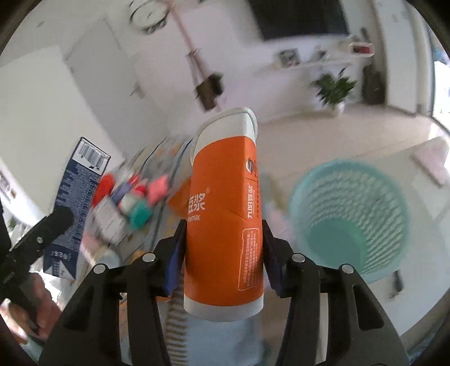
Query: Camera distance of the green basket at <349, 212>? Use a full sentence.
Result: The distance between the lens and the green basket at <349, 212> is 15.5 inches.
Query: I'd like to know the width of the orange paper cup at <224, 248>. Use a full sentence.
Result: The orange paper cup at <224, 248> has a width of 1.8 inches.
Query: need distance the orange paper cup at <224, 248> to the green basket at <349, 212>
Use a full sentence.
Result: A straight line from the orange paper cup at <224, 248> to the green basket at <349, 212> would be 18.4 inches long.
